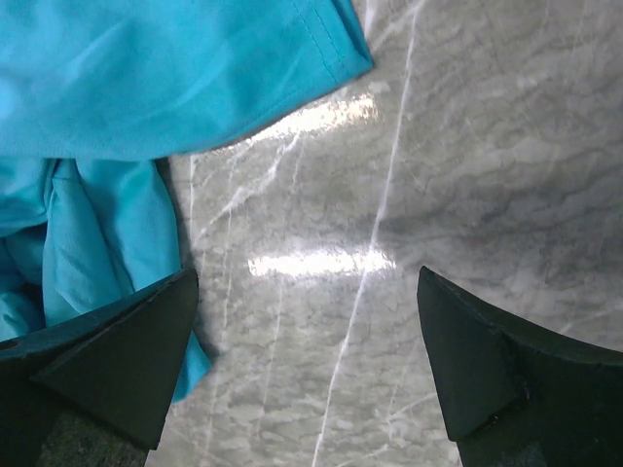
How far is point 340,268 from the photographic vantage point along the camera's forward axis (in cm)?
19.7

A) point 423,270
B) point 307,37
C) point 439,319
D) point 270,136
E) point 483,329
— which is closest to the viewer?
point 483,329

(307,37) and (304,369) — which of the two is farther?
(304,369)

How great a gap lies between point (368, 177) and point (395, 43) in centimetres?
5.8

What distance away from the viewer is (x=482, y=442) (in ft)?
0.292

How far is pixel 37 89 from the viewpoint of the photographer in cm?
18.7

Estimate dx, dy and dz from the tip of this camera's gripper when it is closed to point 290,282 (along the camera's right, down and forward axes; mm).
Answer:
(-10, 9, 61)

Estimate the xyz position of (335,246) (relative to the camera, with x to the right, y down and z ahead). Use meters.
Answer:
(0.008, 0.008, 0.195)

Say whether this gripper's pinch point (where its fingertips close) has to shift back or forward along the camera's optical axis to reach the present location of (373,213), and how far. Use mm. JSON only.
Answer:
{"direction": "forward", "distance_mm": 34}

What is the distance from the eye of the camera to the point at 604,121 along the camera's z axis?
143mm

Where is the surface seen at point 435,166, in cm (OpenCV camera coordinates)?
(5.1, -2.8, 16.8)

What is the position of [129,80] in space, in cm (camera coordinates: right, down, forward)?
(-9.3, -7.5, 18.6)

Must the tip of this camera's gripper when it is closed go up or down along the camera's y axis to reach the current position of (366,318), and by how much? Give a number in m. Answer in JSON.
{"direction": "down", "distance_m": 0.027}

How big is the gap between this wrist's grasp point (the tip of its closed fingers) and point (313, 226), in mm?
51

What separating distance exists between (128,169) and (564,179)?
0.211 m

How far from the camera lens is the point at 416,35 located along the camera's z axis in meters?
0.156

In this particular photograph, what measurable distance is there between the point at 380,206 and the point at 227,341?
0.427ft

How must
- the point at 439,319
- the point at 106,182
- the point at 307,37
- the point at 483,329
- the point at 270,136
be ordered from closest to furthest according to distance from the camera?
1. the point at 483,329
2. the point at 439,319
3. the point at 307,37
4. the point at 270,136
5. the point at 106,182

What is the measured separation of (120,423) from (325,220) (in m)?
0.124

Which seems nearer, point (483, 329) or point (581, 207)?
point (483, 329)

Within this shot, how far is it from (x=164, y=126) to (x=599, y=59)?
0.603 feet

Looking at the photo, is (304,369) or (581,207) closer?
(581,207)

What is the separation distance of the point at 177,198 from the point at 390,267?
0.126 metres

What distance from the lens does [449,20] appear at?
15.1 cm

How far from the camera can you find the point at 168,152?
0.187 meters

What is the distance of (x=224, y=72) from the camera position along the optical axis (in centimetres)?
17.5

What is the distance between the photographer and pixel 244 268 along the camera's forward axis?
21.7 centimetres
